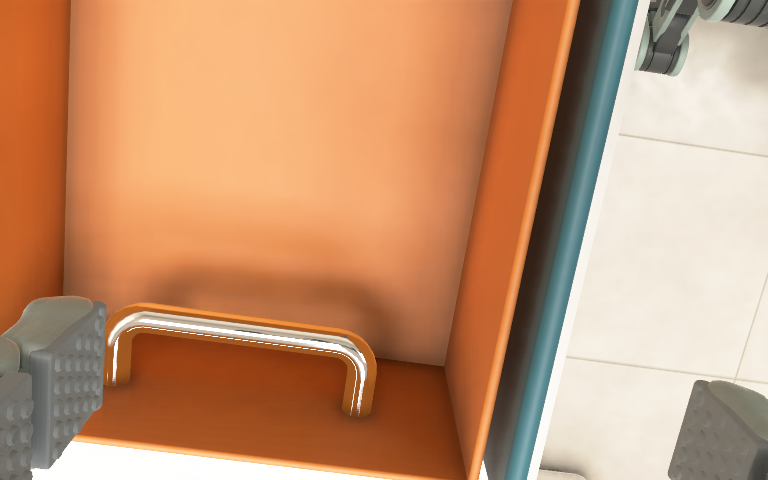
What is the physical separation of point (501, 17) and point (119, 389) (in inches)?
8.67

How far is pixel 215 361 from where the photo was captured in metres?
0.327

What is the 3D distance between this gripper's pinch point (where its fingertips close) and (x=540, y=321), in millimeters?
103

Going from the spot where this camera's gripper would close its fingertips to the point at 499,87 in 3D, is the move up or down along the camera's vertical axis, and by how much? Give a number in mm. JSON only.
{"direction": "up", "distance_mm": 95}

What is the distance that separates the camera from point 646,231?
1.240 meters

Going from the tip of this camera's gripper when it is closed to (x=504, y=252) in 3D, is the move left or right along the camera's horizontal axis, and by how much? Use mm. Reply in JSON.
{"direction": "right", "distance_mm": 40}

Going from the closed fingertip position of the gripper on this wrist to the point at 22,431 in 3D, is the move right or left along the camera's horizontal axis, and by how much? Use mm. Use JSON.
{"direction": "left", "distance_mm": 58}

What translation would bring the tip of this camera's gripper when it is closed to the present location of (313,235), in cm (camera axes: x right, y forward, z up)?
(-3.5, 19.0, 3.2)

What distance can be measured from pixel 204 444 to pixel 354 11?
0.184m

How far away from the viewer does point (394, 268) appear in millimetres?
342

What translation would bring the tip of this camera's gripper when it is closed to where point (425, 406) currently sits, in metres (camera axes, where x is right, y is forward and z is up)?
(0.015, 0.169, -0.042)

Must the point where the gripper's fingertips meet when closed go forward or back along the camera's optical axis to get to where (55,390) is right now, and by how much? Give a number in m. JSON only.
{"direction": "back", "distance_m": 0.026}

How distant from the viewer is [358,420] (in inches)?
11.66

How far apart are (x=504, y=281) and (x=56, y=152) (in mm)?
199

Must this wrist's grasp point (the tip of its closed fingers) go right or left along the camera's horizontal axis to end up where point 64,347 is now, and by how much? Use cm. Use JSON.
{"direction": "left", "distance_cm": 5.7}

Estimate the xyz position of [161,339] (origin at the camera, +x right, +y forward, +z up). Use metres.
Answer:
(-0.103, 0.340, -0.046)

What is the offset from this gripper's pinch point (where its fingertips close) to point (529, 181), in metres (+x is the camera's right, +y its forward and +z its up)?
(0.044, 0.090, 0.049)

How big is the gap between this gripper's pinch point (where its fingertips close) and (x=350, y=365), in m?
0.149

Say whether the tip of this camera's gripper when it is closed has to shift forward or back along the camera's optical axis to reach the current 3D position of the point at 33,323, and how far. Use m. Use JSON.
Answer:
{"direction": "back", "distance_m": 0.021}

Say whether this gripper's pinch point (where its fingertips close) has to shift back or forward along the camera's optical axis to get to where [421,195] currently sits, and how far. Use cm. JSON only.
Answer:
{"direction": "forward", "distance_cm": 18.6}
